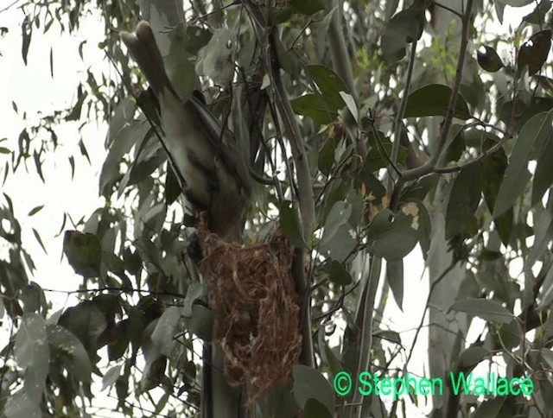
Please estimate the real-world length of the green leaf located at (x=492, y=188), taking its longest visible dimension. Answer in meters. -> I'd guess 0.124 m.
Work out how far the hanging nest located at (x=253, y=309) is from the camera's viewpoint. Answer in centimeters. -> It's roughly 155.9 cm from the lens.
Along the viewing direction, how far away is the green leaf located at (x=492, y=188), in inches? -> 66.1 in or so.
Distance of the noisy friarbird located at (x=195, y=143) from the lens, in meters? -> It's about 1.546 m away.
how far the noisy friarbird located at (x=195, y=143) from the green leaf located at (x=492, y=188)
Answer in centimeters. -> It's about 36.4 cm.
